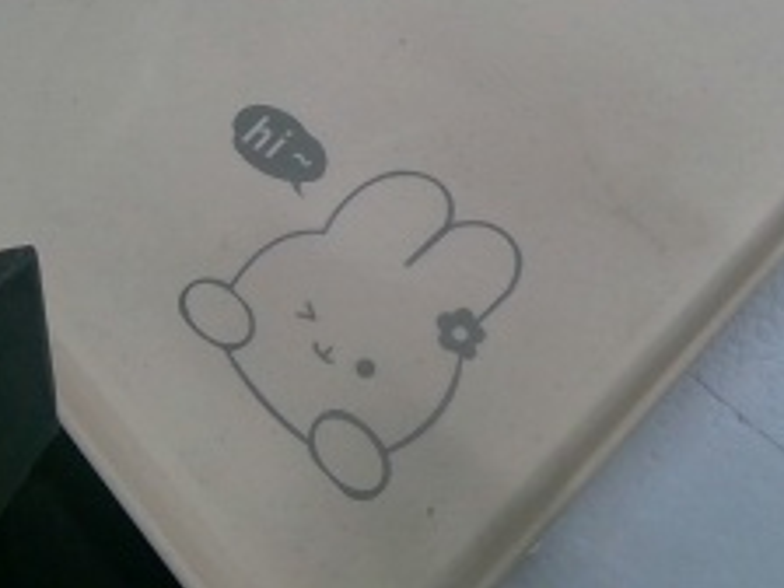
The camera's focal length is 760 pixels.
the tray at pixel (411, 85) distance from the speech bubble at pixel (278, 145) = 41 millimeters.
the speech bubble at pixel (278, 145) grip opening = 17 millimeters.
